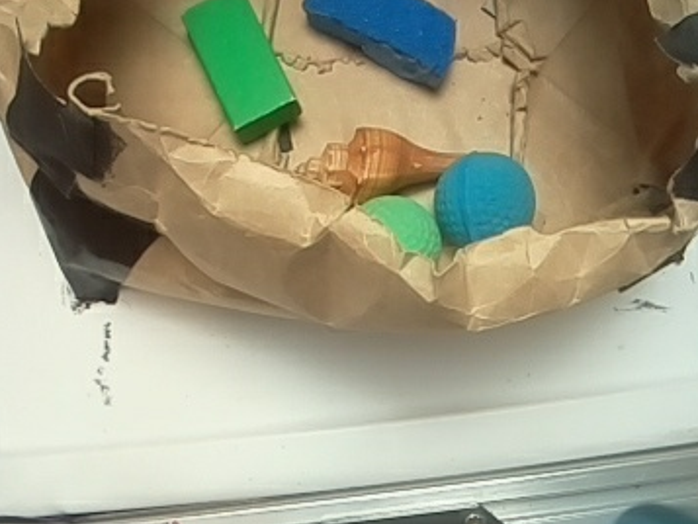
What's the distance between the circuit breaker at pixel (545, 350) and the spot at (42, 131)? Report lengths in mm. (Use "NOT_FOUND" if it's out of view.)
NOT_FOUND
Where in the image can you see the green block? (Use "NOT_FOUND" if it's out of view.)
(241, 61)
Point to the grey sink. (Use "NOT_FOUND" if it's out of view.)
NOT_FOUND
